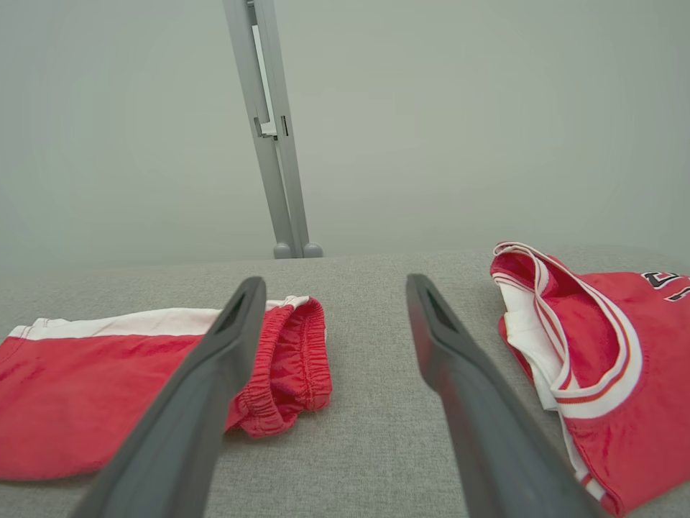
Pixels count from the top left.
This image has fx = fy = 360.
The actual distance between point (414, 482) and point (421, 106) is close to 56.0 cm.
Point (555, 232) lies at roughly 70.7 cm from the camera.
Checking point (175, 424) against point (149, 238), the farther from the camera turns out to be point (149, 238).
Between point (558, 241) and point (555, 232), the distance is 2.2 cm.
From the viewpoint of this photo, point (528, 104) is 59.4 cm away.
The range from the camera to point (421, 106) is 60.4 cm.
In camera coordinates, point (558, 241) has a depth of 71.5 cm.
